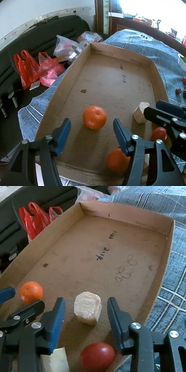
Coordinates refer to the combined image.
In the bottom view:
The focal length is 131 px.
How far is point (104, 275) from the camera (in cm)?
18.3
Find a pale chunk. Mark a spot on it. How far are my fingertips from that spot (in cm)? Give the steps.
Where the fingertips would meet: pixel (86, 304), depth: about 12.9 cm
Pale chunk: pixel (87, 307), depth: about 13.3 cm
Ahead = object depth - fingertip depth = 13.3 - 12.9 = 0.4 cm
Right of the fingertips: about 0.2 cm
Down from the fingertips: about 0.4 cm
Distance = sqrt(ahead^2 + right^2 + down^2) = sqrt(0.4^2 + 0.2^2 + 0.4^2) = 0.6 cm
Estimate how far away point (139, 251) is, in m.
0.191
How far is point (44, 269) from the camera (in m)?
0.219
